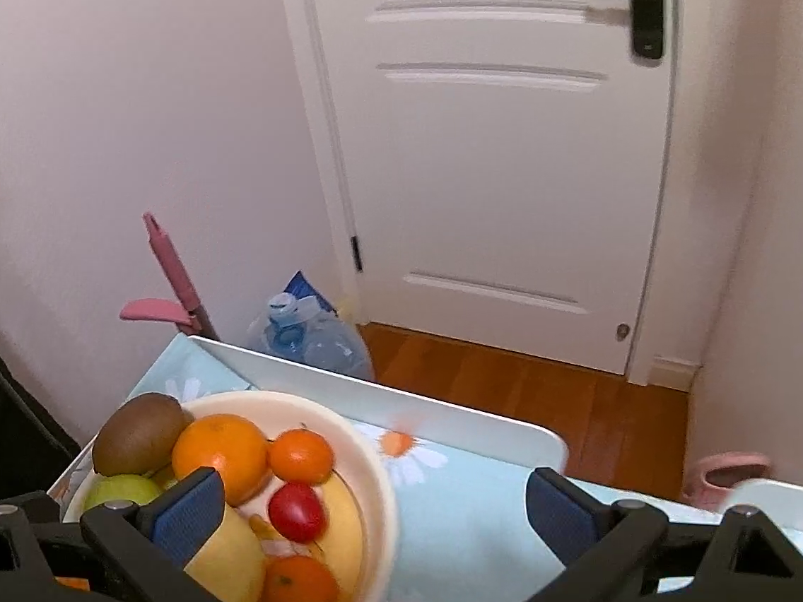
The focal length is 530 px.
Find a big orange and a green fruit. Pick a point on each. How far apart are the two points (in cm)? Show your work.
Big orange: at (228, 443), depth ≈ 28.8 cm
Green fruit: at (130, 487), depth ≈ 26.2 cm
Offset across the image ≈ 5.7 cm
Depth offset = 28.8 - 26.2 = 2.6 cm
Total distance = sqrt(offset across the image^2 + depth offset^2) = sqrt(5.7^2 + 2.6^2) = 6.3 cm
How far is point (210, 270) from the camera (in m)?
1.037
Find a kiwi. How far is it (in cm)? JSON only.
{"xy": [138, 437], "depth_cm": 27.8}
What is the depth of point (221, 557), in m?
0.209
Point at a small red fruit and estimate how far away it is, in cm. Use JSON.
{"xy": [295, 509], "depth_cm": 27.1}
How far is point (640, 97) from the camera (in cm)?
83.0
